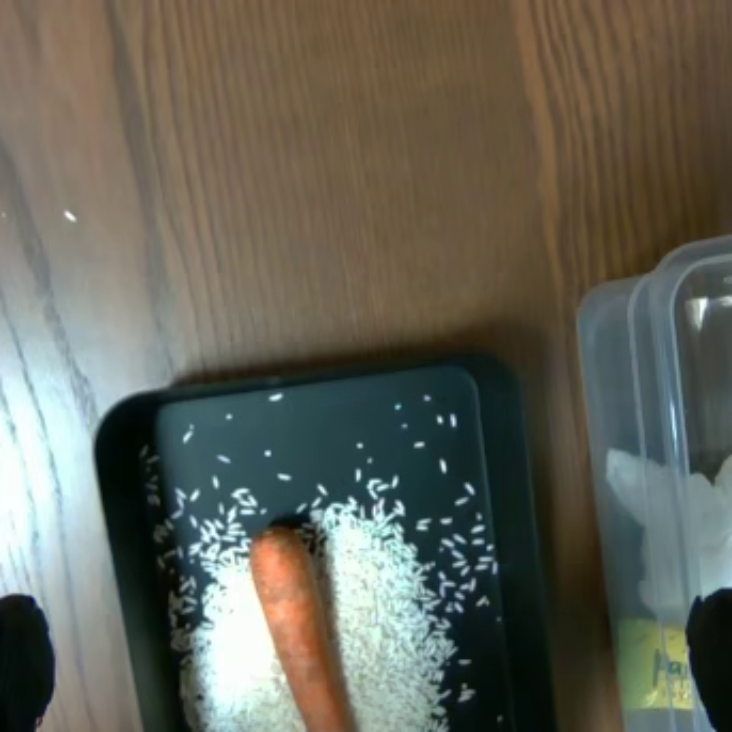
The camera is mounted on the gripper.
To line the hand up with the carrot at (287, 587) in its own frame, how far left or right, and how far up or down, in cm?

The alignment correction needed for the carrot at (287, 587) in the end effector's frame is 3.6 cm left and 15.1 cm down.

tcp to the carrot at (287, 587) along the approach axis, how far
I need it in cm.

Still 17.4 cm.

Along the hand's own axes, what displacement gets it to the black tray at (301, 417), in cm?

Move the gripper 3.0 cm left, 9.0 cm down and 22.5 cm forward.

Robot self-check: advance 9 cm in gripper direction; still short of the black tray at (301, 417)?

Yes

